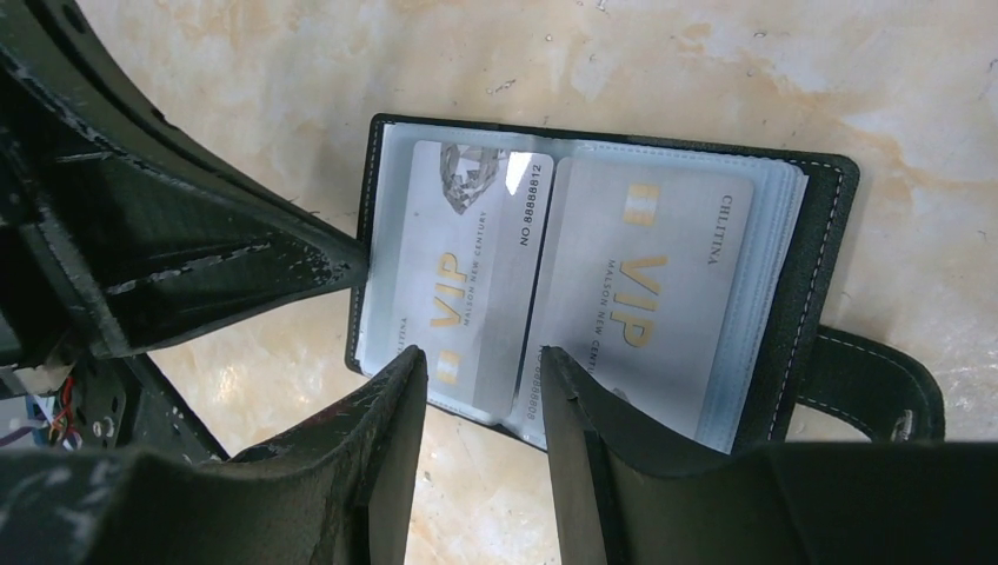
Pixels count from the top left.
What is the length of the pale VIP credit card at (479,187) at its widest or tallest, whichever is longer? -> 3.4 in
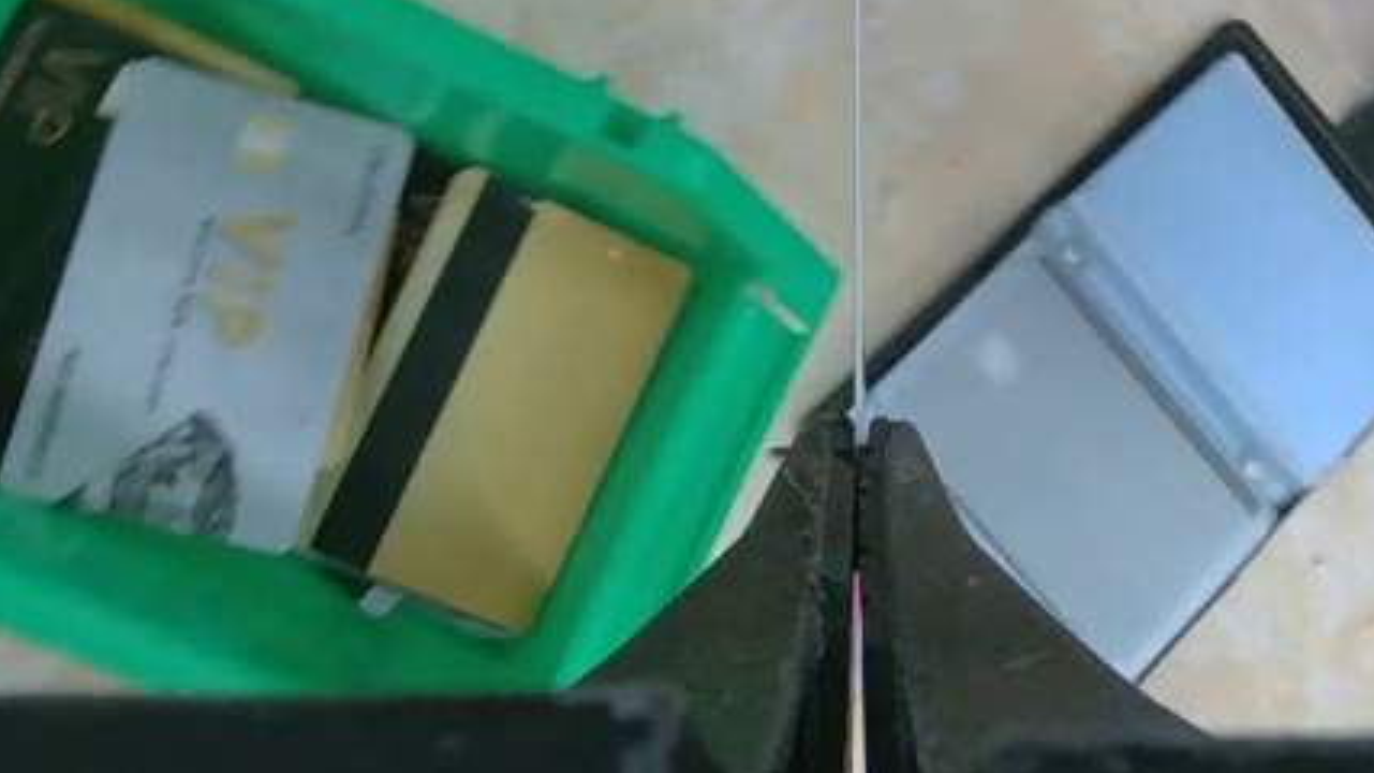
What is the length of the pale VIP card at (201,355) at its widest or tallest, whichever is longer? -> 3.3 in
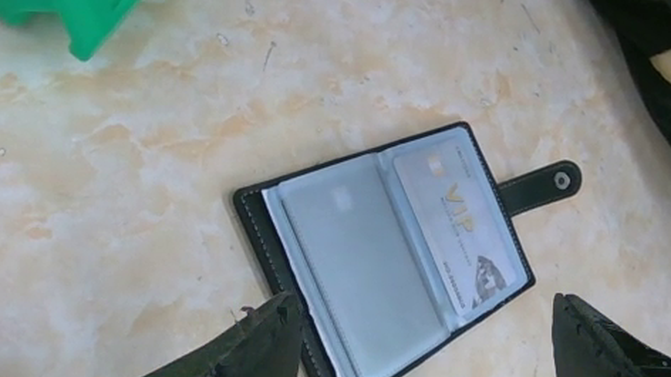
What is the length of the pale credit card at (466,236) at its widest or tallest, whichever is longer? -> 3.5 in
